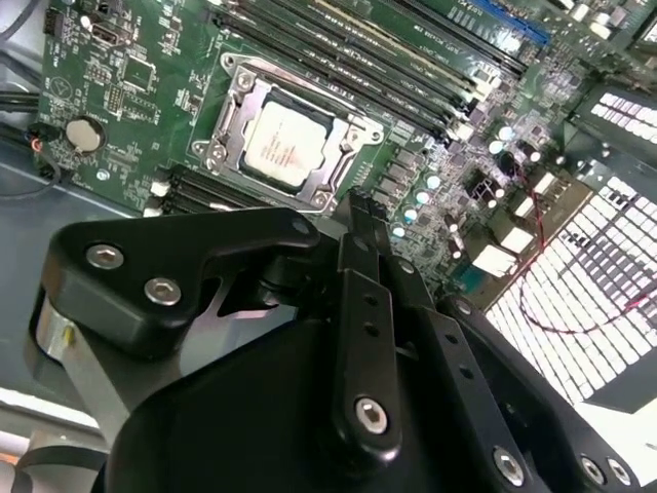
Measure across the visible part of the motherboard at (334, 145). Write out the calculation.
Real size: about 32.0 cm
Endpoints: (48, 145), (563, 145)
Apparent size = 563 - 48 = 515 px
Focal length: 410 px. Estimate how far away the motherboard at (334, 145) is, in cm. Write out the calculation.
Depth = focal length * real size / apparent size = 410 * 32.0 / 515 = 25.5 cm
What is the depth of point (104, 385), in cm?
6.7
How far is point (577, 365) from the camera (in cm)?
18.9
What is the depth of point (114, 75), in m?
0.23
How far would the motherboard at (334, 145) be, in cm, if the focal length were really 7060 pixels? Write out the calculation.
Depth = focal length * real size / apparent size = 7060 * 32.0 / 515 = 438.7 cm
